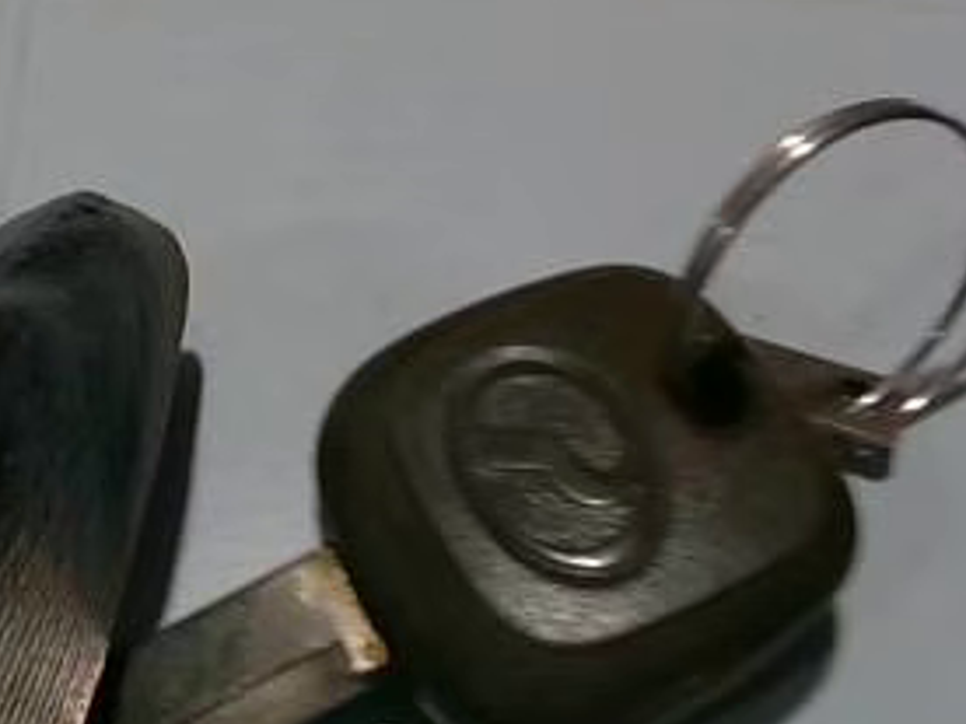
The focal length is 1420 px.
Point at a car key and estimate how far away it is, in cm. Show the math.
Position in the image: (586, 498)
Edge pixels: (479, 305), (695, 714)
Size in pixels = sqrt((695 - 479)^2 + (714 - 305)^2) = 463 px
Real size ≈ 3.1 cm
Distance = focal length * real size / size in pixels = 1420 * 3.1 / 463 = 9.5 cm
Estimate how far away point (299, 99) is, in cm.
12.8
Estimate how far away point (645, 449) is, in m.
0.09
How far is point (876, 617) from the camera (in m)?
0.10
